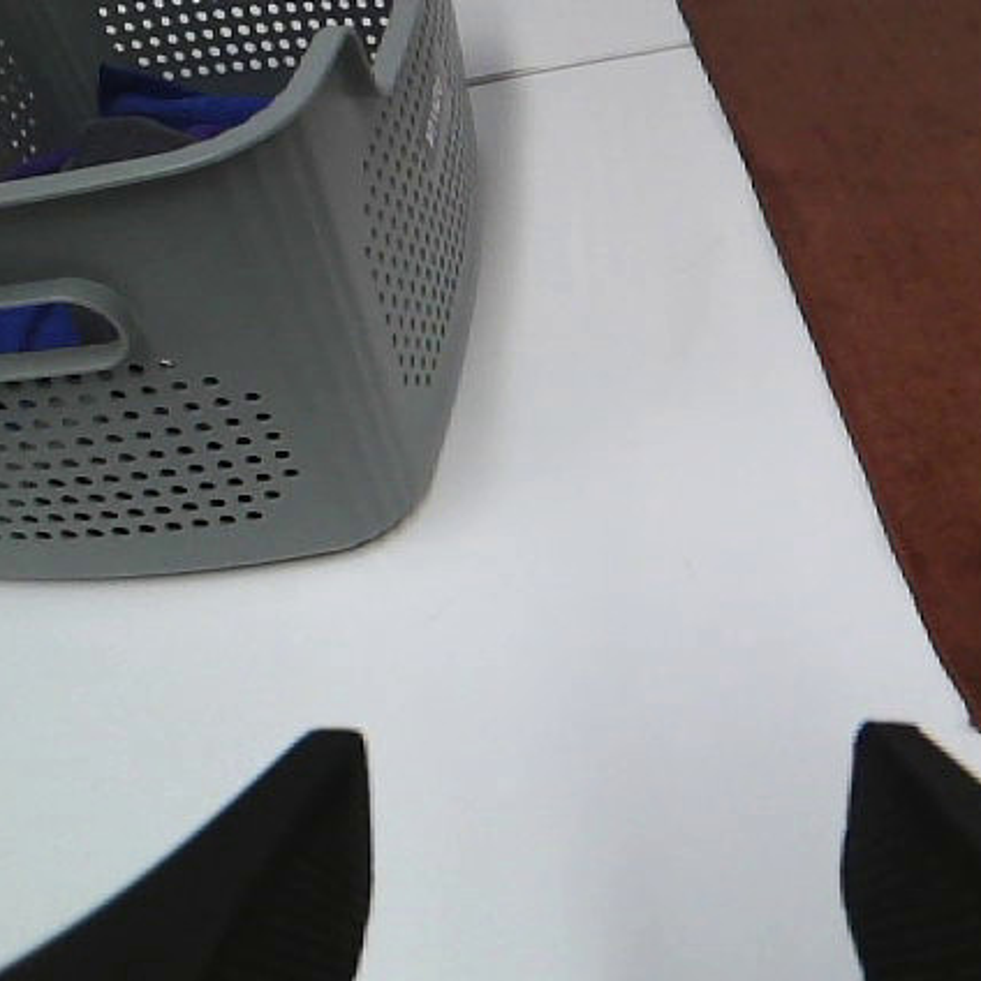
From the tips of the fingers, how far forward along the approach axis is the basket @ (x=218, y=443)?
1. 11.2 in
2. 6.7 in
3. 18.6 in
1. 11.2 in
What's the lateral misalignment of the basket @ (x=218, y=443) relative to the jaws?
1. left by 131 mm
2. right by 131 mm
1. left by 131 mm
